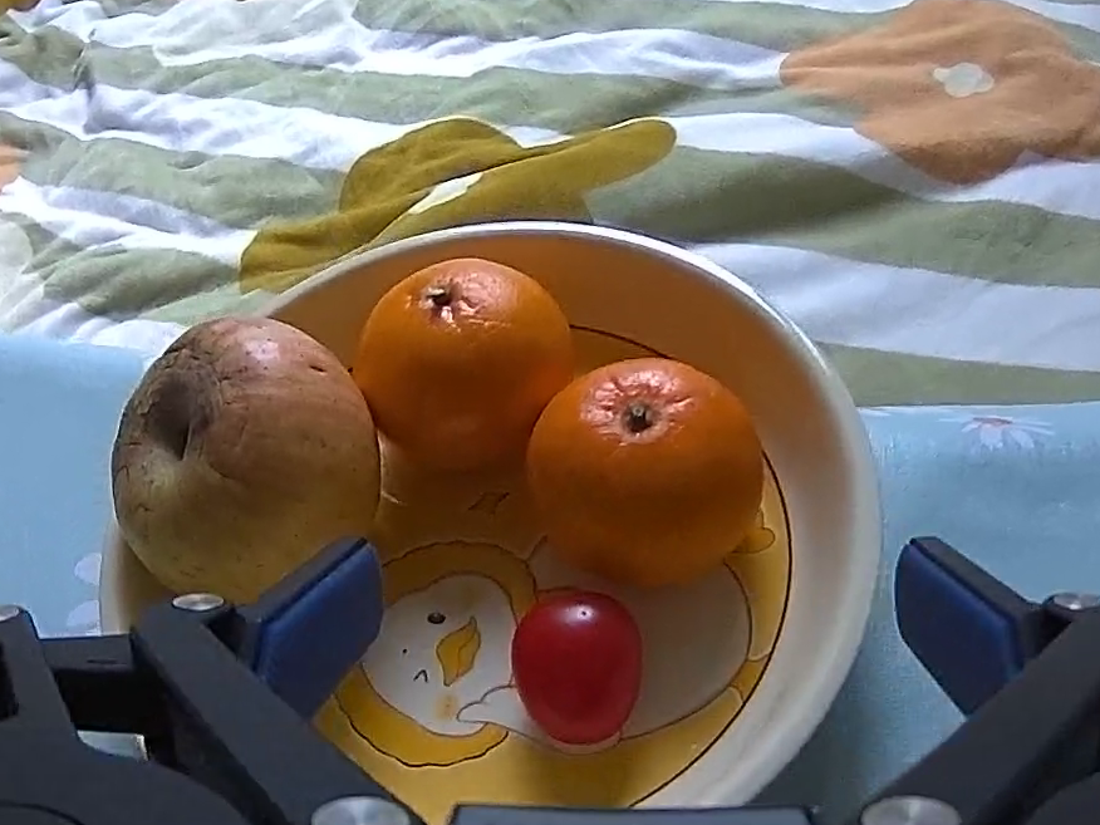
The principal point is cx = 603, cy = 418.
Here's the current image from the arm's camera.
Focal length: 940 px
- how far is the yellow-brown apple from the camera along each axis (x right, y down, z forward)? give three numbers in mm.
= (-85, 29, 195)
